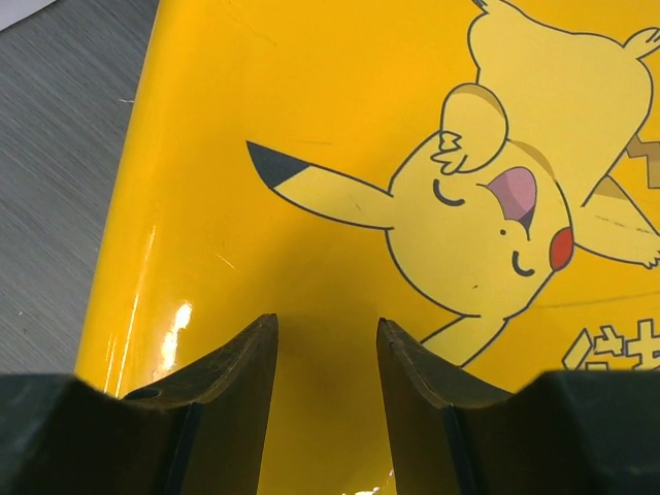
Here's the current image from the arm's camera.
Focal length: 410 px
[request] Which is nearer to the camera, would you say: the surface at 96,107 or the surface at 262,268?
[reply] The surface at 262,268.
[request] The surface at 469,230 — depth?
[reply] 17.6 cm.
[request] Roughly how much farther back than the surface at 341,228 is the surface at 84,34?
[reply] 19.8 cm.
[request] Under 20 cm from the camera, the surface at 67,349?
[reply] No.
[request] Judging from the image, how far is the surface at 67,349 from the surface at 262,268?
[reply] 27.6 cm.
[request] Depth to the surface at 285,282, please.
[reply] 16.7 cm.
